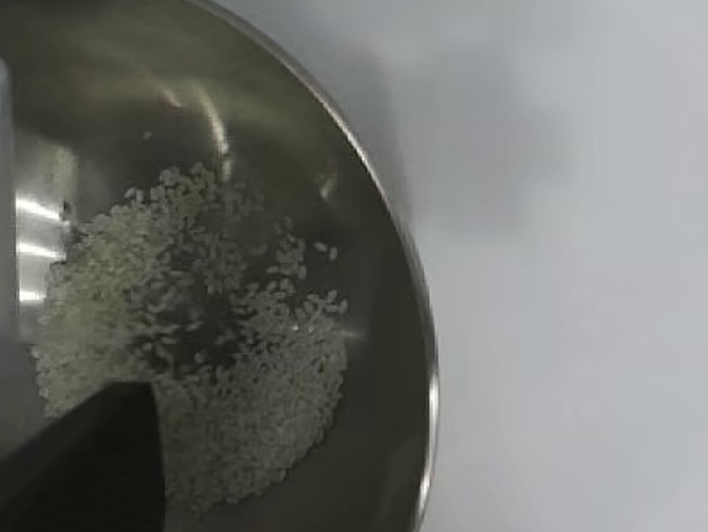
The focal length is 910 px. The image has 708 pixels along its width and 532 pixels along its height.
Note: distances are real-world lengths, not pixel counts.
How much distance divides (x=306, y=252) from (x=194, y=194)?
1.68 inches

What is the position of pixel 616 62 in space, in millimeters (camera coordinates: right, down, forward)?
(87, -67, 293)

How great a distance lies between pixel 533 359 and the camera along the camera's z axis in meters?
0.299

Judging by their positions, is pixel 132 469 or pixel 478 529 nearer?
pixel 132 469

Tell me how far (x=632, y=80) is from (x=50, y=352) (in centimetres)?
21.4

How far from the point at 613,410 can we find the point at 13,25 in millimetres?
214

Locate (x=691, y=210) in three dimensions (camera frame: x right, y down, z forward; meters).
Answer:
(0.110, -0.018, 0.288)

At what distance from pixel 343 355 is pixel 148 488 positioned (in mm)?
176

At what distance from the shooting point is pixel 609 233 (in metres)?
0.293

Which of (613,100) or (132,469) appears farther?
(613,100)

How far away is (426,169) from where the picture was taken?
307 millimetres

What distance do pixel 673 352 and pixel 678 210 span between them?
0.151ft

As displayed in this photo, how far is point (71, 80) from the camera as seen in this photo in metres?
0.285

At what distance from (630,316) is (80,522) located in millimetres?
224

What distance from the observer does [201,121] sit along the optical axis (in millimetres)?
296

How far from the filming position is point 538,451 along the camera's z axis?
299 millimetres

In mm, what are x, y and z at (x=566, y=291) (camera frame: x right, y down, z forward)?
(70, 9, 297)

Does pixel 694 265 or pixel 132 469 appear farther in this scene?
pixel 694 265

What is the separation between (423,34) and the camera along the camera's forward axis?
30.7cm

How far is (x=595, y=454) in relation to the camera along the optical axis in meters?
0.295

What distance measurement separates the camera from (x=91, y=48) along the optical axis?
27.6 cm
